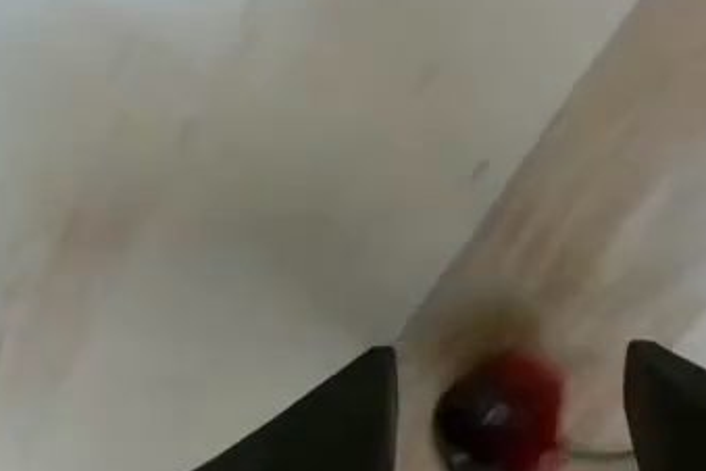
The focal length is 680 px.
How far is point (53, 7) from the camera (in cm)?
8.6
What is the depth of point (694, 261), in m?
0.120
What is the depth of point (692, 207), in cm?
11.4
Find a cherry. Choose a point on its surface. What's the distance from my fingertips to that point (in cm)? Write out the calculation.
Where the fingertips would meet: at (508, 374), depth ≈ 11.0 cm
Cherry: at (498, 430), depth ≈ 11.9 cm
Forward = object depth - fingertip depth = 11.9 - 11.0 = 0.9 cm
Right of the fingertips ≈ -0.1 cm
Down from the fingertips ≈ 1.2 cm
Distance = √(forward² + right² + down²) = √(0.9² + (-0.1)² + 1.2²) = 1.5 cm
